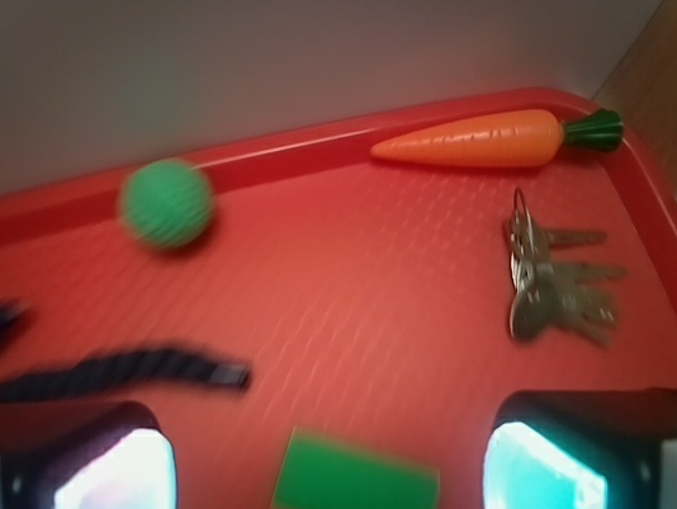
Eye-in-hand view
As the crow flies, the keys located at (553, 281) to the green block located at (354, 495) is 13.3 cm.
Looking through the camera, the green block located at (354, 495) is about 15.9 cm away.
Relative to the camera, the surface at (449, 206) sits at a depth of 21.9 cm.
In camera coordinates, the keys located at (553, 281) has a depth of 20.0 cm.
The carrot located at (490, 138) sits 20.9 cm from the camera.
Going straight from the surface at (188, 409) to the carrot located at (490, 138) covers 19.1 cm.
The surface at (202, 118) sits 19.5 cm from the camera.
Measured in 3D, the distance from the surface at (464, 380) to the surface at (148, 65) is 18.9 cm.
